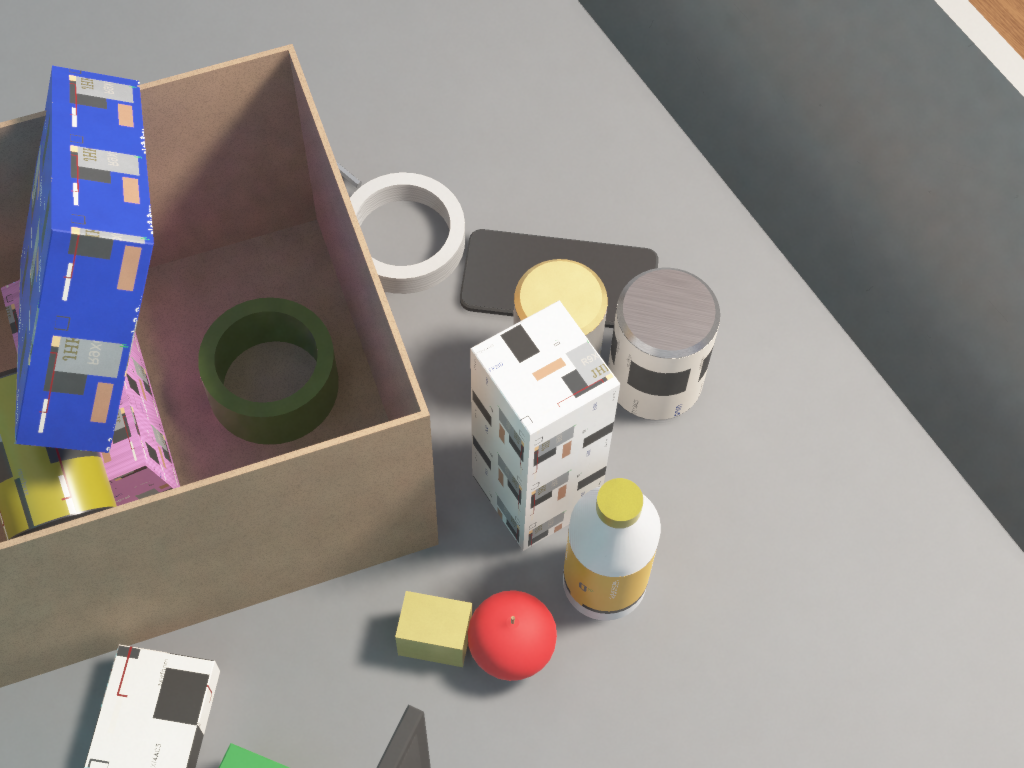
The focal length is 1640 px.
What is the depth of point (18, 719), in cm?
114.0
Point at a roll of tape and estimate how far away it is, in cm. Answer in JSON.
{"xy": [429, 197], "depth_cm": 132.1}
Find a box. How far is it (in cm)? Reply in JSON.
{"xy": [540, 421], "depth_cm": 102.4}
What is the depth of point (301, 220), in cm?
131.7
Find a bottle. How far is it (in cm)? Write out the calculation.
Pixel: (610, 550)
Endpoints: (567, 539), (653, 558)
Apparent size = √((653 − 567)² + (558 − 539)²) = 88 px
Physical size ≈ 5.8 cm
Distance = focal length × physical size ÷ apparent size = 1640 × 5.8 ÷ 88 = 108.1 cm
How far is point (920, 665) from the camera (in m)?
1.17
